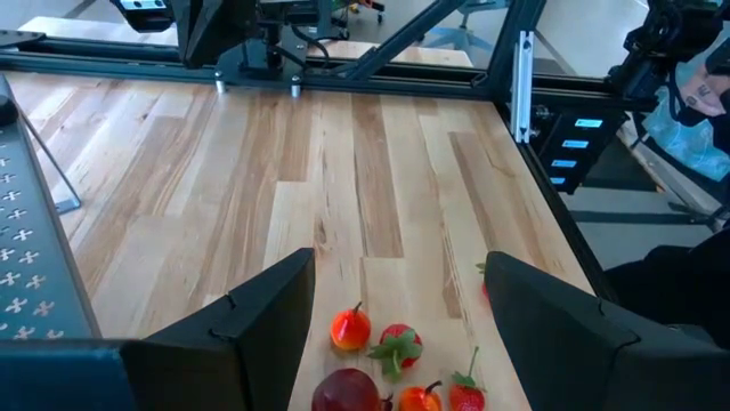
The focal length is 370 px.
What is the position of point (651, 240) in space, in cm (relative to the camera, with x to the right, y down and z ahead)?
(135.8, 15.0, 174.6)

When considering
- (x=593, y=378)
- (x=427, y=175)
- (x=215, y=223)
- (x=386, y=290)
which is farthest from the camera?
(x=427, y=175)

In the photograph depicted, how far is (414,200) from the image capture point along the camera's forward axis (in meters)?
0.434

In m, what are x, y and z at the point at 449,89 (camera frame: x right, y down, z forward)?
(0.136, -0.196, 0.607)

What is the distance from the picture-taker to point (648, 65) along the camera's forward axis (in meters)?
0.597

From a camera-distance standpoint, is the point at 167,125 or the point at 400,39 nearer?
the point at 167,125

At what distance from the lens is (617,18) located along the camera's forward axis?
103.14 inches

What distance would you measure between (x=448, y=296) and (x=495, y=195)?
16.6 cm

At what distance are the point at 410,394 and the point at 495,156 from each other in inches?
14.15

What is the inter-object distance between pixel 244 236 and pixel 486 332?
0.807 ft

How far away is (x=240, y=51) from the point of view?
550mm

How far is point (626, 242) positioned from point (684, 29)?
4.791ft

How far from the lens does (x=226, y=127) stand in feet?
1.626

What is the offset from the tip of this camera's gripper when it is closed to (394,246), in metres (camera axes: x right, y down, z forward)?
(0.017, 0.019, 0.273)

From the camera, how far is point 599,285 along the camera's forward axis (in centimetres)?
37.1

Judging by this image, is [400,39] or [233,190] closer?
[233,190]

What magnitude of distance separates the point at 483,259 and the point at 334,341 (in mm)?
180

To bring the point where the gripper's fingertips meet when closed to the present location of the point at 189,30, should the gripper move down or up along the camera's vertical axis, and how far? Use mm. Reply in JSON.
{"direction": "up", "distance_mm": 165}

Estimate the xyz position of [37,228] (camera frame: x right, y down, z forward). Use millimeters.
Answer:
(-168, 10, 186)

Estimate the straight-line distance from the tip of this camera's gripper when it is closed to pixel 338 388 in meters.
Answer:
0.165

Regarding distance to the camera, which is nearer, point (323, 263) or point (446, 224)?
point (323, 263)

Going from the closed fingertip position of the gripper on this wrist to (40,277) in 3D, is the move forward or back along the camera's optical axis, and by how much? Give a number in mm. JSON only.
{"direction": "forward", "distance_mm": 58}

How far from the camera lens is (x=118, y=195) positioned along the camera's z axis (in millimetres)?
391

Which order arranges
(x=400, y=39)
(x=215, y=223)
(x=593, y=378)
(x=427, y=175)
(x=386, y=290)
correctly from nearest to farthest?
(x=593, y=378)
(x=386, y=290)
(x=215, y=223)
(x=427, y=175)
(x=400, y=39)

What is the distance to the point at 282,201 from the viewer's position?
1.345ft

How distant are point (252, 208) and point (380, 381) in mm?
221

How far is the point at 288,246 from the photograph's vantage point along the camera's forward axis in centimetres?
36.8
